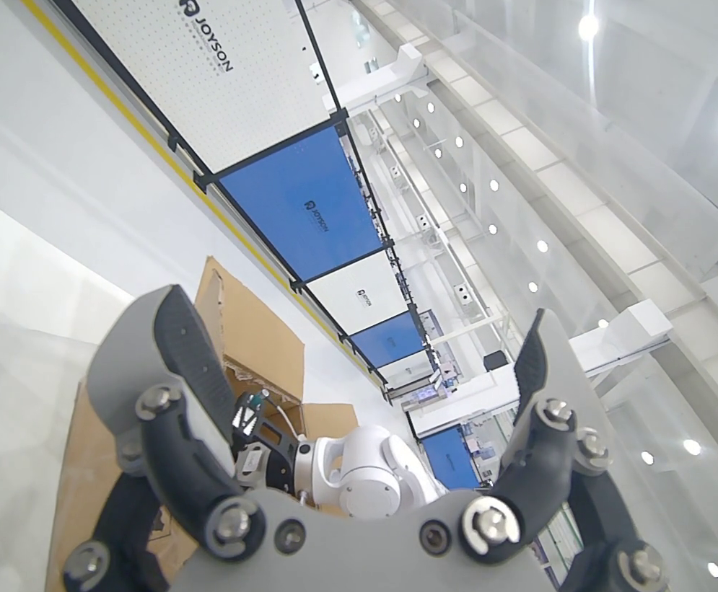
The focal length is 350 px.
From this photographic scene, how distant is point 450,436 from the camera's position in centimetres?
662.7

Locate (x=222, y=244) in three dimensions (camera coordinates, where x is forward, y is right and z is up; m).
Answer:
(2.518, -0.996, 0.376)

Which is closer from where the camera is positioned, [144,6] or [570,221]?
[144,6]

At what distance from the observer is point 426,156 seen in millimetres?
8647

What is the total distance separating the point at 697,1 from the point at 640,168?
2.20 meters

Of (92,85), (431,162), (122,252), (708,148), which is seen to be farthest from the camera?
(431,162)

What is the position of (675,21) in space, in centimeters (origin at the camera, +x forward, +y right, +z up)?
(358.8, 374.7, 326.6)

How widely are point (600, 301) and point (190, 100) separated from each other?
6618 mm

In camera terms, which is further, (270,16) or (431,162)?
(431,162)

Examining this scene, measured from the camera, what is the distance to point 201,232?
7.515 feet

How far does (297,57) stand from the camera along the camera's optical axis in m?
2.09

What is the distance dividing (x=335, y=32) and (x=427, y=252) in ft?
17.38

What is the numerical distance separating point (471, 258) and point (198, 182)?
270.61 inches

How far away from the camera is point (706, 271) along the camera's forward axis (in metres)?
4.55

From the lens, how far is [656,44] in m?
3.93

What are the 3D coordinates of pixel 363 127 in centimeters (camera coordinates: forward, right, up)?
(844.0, 11.0, 417.6)

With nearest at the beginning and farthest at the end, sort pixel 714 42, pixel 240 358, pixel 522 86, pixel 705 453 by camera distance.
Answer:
1. pixel 240 358
2. pixel 714 42
3. pixel 705 453
4. pixel 522 86

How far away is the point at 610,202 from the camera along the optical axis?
5605 millimetres

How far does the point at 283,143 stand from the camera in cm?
251.4

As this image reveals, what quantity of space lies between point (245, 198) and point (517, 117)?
6.18 metres

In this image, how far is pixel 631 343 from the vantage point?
4.99 meters

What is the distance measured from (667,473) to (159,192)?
8374mm

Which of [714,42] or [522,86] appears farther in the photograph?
[522,86]
